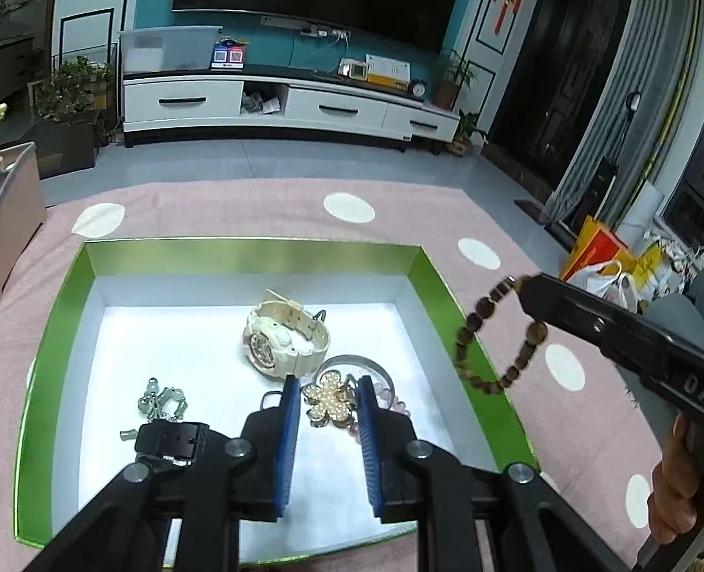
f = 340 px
When point <427, 457> and the flower brooch at <329, 404> are compared by distance to the camera, the closer is point <427, 457>.
The depth of point <451, 456> is 75 mm.
From the lens, the green box at <53, 336> is about 136 mm away.
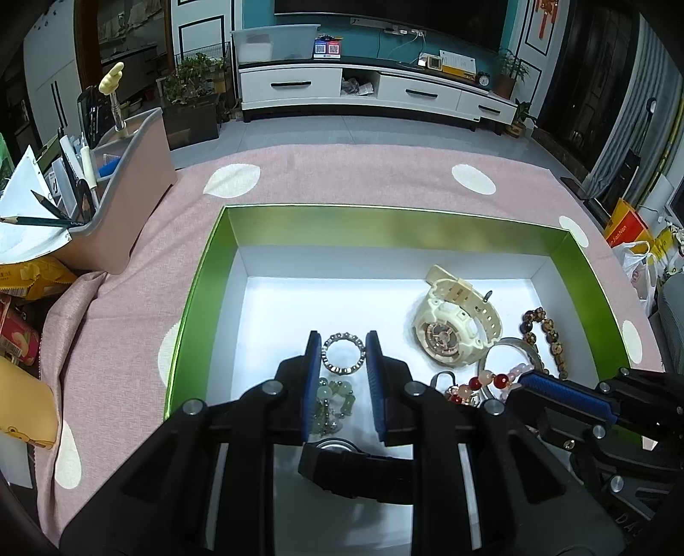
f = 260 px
When the TV cabinet at <372, 90> and the green box at <201, 274> are compared by distance to the camera, the closer is the green box.
The depth of point <166, 118> is 1043 mm.
From the lens, point <306, 267> is about 190 mm away.
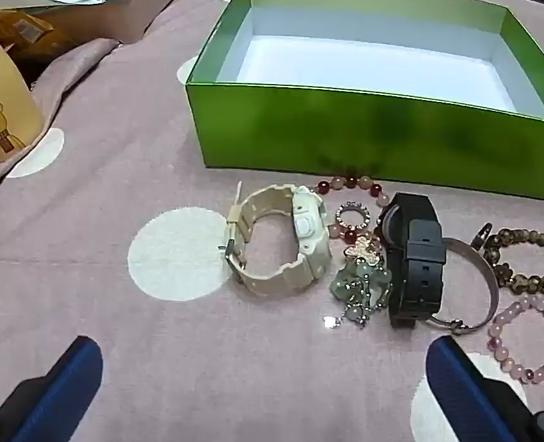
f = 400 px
When the green box at <391, 140> and the black watch at <414, 262> are compared by distance to the camera, the closer is the black watch.
The depth of point <34, 90> is 354 mm.
From the lens, the cream watch at <276, 240> is about 245 mm away.
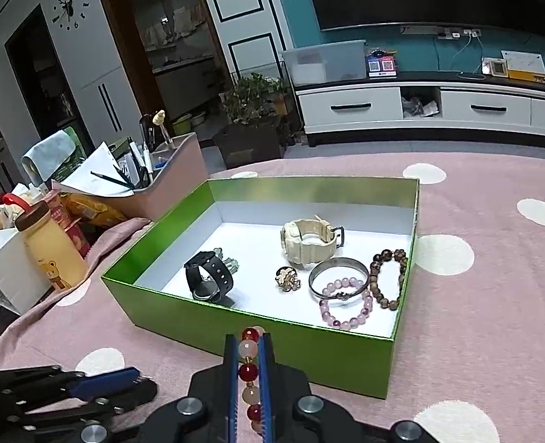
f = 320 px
When the yellow bear bottle at <54, 251> and the TV cabinet at <445, 109> are compared by distance to the camera, the closer is the yellow bear bottle.
The depth of the white container at <8, 269> is 368 mm.
From the lens, point <469, 50> is about 1505 mm away.
